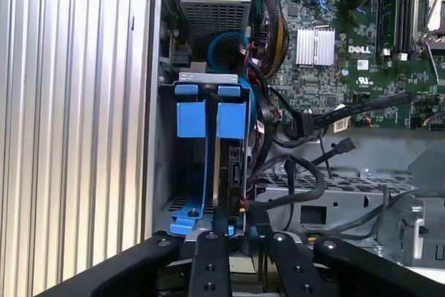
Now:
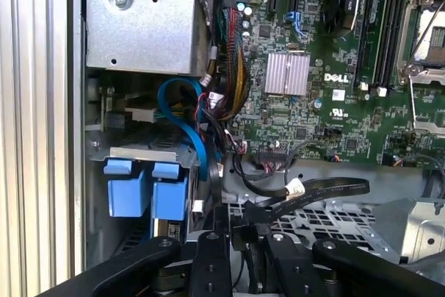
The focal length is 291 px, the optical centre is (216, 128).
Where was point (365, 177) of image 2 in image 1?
[395, 143]
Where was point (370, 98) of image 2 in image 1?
[392, 66]
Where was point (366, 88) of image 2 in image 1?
[388, 53]
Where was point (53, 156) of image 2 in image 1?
[98, 136]
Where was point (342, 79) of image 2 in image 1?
[365, 50]
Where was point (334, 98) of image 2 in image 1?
[359, 67]
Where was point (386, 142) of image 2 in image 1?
[412, 107]
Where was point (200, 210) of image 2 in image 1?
[250, 154]
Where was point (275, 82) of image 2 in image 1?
[305, 54]
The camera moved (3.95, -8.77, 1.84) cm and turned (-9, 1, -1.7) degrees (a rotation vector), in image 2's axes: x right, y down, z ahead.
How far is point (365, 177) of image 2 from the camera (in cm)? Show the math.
Same point in image 1: (395, 143)
Lens distortion: small
Corrected for the turn = (395, 143) rotated by (9, -1, 1.7) degrees = (389, 102)
Shift in y = 102 − 177 = -75 px
Pixels from centre = 102 − 128 = -26 px
Depth = (focal length × move down − pixels from centre × move ahead) / shift = (291 × (-8.77) − (-26) × 1.84) / (-75) = (-2552.07 − (-47.84)) / (-75) = -2504.23 / (-75) = 33.4 cm
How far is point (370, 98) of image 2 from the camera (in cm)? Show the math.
Same point in image 1: (392, 66)
Lens distortion: small
Corrected for the turn = (392, 66) rotated by (9, -1, 1.7) degrees = (396, 23)
Shift in y = 23 − 98 = -75 px
Pixels from centre = 23 − 128 = -105 px
Depth = (focal length × move down − pixels from centre × move ahead) / shift = (291 × (-8.77) − (-105) × 1.84) / (-75) = (-2552.07 − (-193.2)) / (-75) = -2358.87 / (-75) = 31.5 cm
